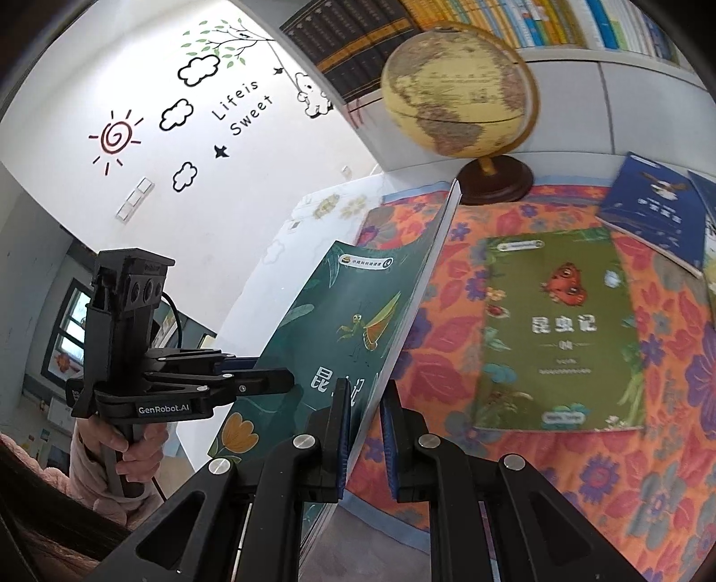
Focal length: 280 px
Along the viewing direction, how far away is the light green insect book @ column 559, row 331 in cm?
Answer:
21.4 cm
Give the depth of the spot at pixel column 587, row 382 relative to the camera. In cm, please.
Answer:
17.6 cm
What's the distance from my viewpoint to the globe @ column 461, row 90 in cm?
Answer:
19.8 cm
